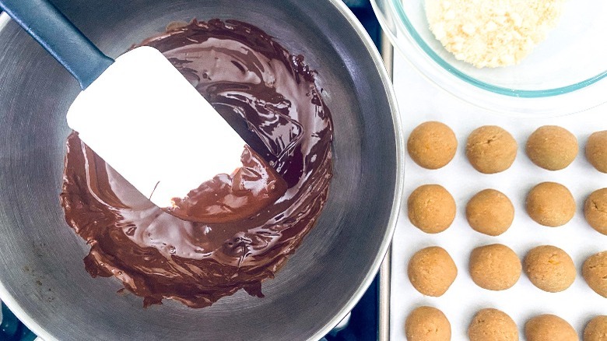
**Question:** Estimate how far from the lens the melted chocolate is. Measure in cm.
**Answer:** 38.8

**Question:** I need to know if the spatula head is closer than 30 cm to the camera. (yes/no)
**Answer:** No

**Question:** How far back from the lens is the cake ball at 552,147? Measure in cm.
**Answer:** 43.8

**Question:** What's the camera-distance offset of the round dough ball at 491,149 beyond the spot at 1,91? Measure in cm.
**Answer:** 6.1

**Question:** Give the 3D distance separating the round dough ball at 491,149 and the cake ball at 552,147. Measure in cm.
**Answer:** 3.6

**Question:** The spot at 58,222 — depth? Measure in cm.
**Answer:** 40.2

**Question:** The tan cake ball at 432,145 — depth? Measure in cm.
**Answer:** 43.7

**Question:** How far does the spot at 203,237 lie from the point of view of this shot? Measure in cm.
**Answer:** 41.6

